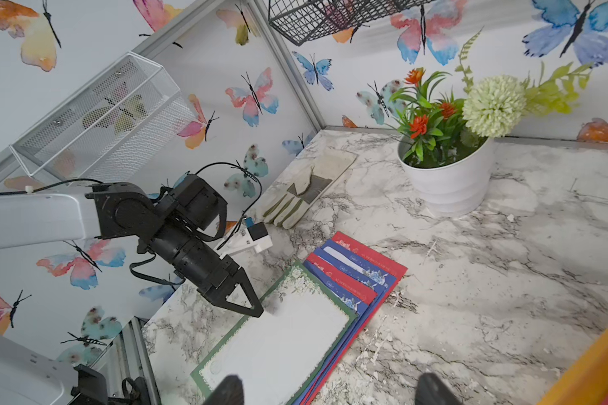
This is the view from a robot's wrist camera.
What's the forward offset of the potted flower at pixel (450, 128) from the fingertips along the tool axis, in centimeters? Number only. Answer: 31.6
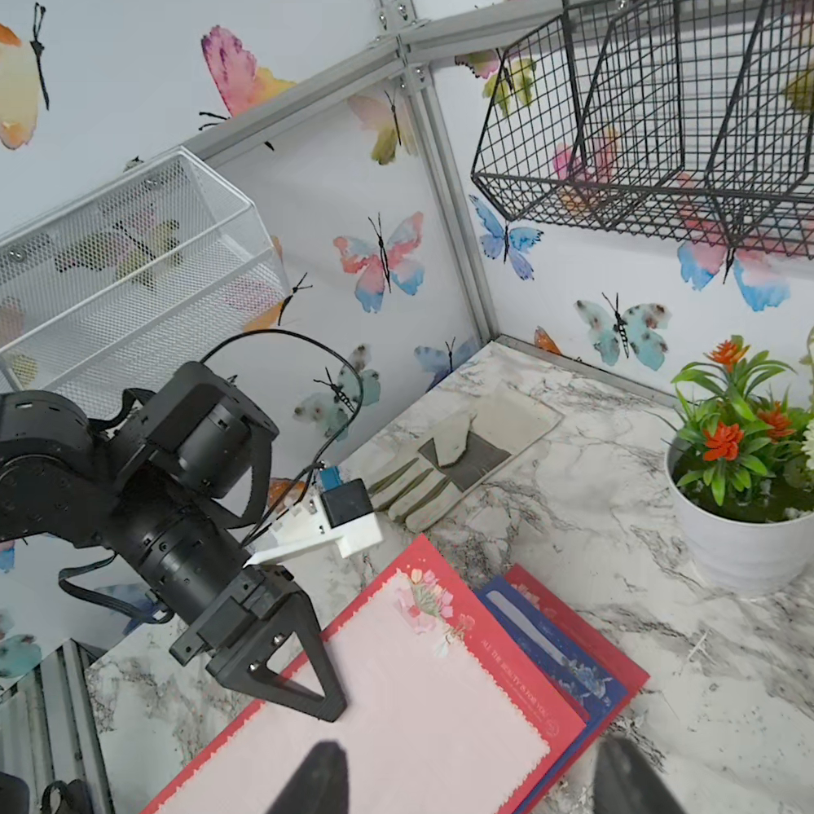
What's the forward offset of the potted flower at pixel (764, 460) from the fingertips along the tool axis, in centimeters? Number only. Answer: 29.6
